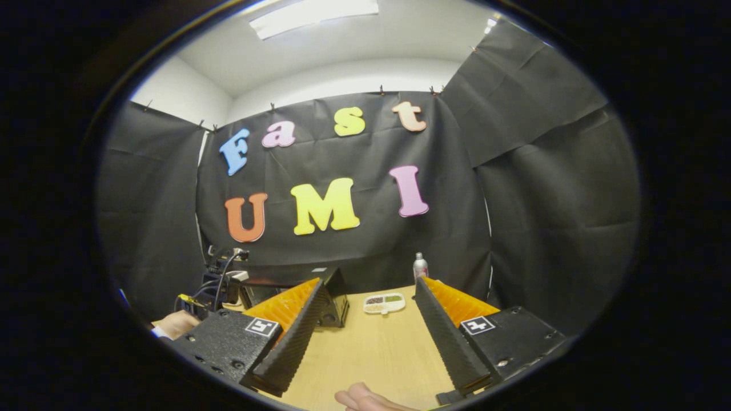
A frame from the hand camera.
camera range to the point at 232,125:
1051 millimeters
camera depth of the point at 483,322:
62 millimeters
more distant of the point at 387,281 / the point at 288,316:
the point at 387,281
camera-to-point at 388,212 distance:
944 millimeters
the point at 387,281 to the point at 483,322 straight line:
922 millimeters
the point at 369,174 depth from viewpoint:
989 millimeters
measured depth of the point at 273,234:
939 millimeters
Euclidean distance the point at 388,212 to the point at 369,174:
257 millimeters
